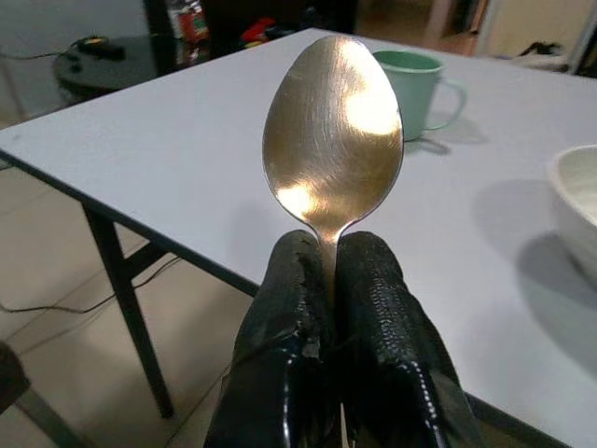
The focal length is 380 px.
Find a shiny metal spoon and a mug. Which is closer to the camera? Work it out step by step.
Shiny metal spoon: pixel (332, 134), depth ~ 11.1 cm
Mug: pixel (415, 92), depth ~ 37.1 cm
Depths: 11.1 < 37.1
Closer: shiny metal spoon
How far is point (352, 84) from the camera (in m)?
0.113
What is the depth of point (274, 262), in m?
0.082
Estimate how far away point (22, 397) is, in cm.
62.9
